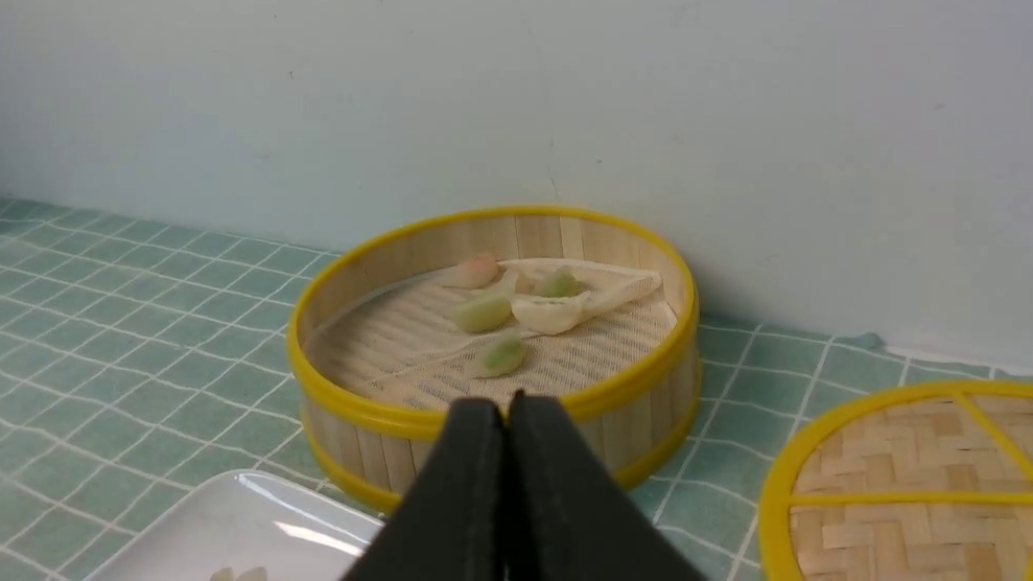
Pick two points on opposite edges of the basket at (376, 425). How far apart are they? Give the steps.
Physical size: about 23.7 cm
Edge pixels: (297, 376), (694, 333)
Size in pixels = sqrt((694 - 297)^2 + (376 - 333)^2) = 399 px
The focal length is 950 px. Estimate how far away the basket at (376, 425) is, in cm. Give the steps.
Distance from the camera = focal length * physical size / size in pixels = 950 * 23.7 / 399 = 56.4 cm
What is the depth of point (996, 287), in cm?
57.8
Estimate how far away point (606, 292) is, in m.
0.667
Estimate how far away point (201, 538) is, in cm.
53.1
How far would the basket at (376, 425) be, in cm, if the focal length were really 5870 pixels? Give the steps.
Distance from the camera = focal length * physical size / size in pixels = 5870 * 23.7 / 399 = 348.7 cm
